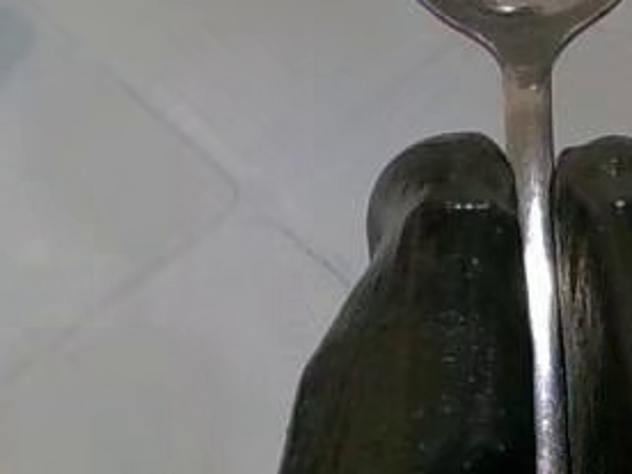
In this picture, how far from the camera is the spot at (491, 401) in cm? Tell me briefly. It's 6.2 cm away.
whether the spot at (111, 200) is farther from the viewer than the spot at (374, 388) Yes.
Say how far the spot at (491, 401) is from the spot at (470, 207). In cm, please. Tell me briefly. Best guess: 2.3 cm.
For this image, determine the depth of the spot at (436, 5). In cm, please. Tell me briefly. Roughly 11.7 cm from the viewpoint.
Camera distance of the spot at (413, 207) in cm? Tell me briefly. Its depth is about 8.4 cm.
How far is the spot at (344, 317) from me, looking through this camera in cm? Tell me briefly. Estimated at 7.5 cm.
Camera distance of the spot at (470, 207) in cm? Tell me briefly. It's 8.0 cm away.
